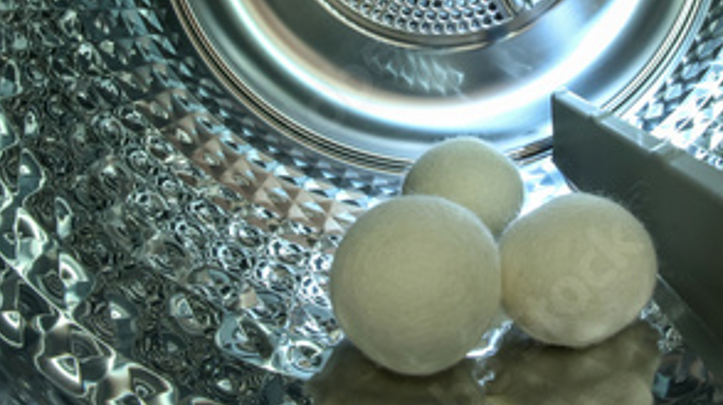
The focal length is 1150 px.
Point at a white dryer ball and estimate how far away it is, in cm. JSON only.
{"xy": [415, 285], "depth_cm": 47.7}
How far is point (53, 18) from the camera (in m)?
0.638
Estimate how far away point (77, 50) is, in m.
0.646
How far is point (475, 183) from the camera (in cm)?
60.6
